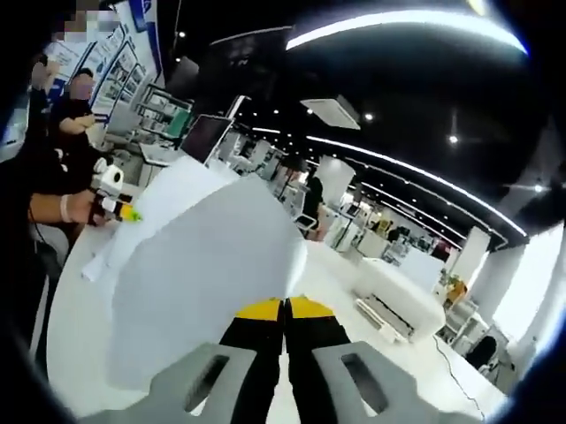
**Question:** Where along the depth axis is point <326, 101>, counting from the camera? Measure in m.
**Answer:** 2.636m

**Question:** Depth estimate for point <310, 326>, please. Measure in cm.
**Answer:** 7.6cm

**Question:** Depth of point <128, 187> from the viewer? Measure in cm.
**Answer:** 50.1cm

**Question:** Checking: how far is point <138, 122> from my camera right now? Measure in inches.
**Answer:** 118.7in

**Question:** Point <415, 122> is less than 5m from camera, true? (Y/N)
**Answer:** Y

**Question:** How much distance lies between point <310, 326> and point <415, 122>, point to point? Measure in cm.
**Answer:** 344.6cm

